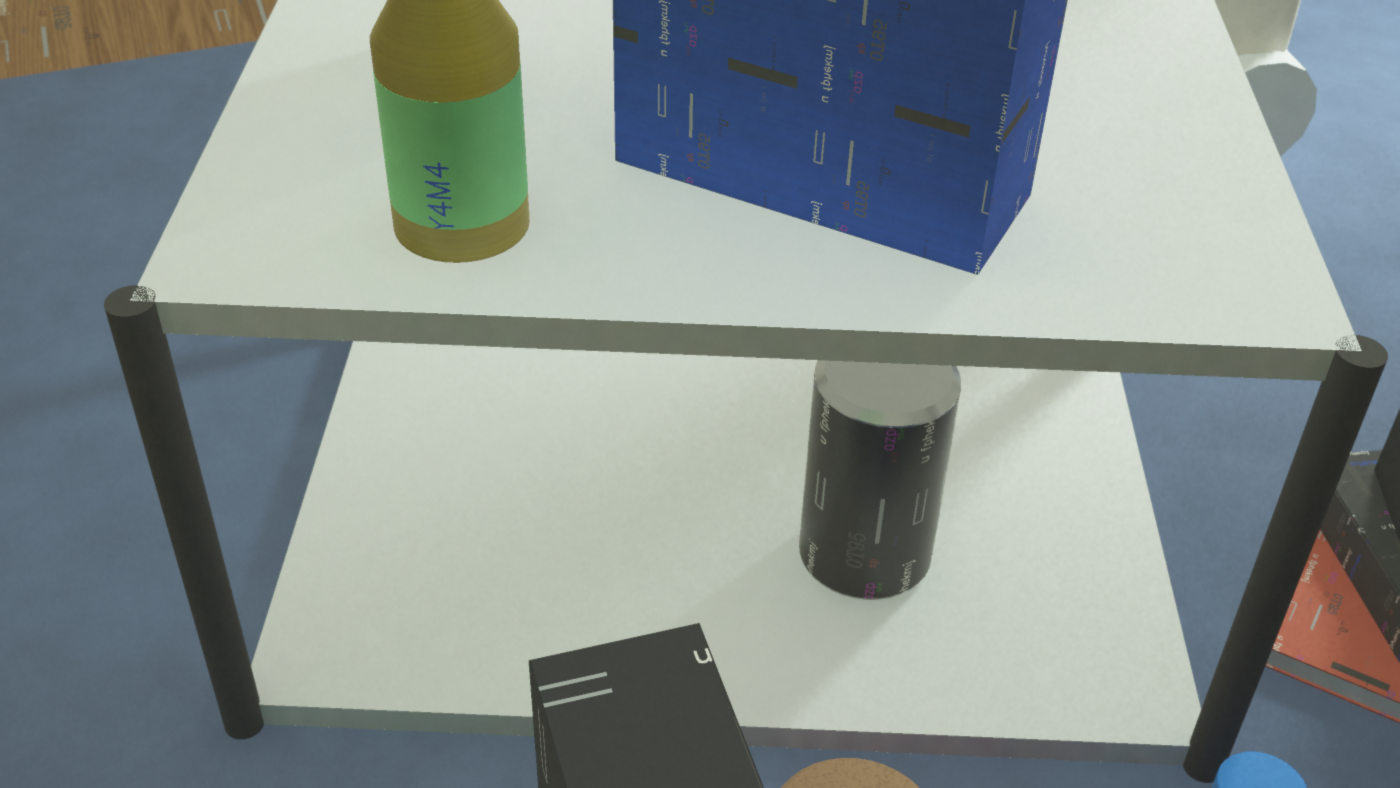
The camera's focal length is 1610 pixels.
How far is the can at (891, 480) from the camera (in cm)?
74.1
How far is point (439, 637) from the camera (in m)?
0.758
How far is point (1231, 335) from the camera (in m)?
0.572
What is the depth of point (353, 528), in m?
0.809
